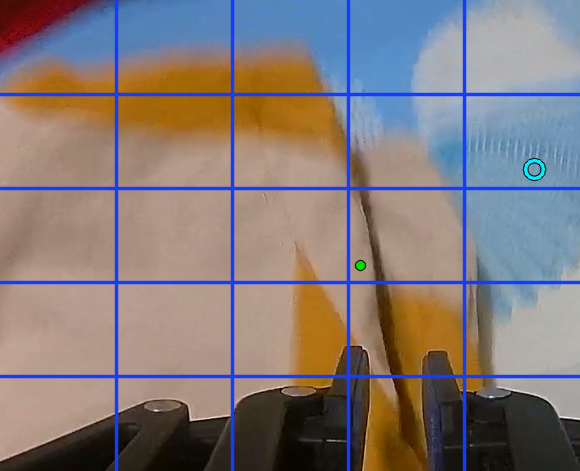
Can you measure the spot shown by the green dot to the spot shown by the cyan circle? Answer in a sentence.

The segment joining the spot shown by the green dot and the spot shown by the cyan circle has a length of 156 millimeters.

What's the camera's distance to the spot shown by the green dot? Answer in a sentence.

From the lens, the spot shown by the green dot is about 237 millimeters away.

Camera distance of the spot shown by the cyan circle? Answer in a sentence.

In camera coordinates, the spot shown by the cyan circle has a depth of 335 millimeters.

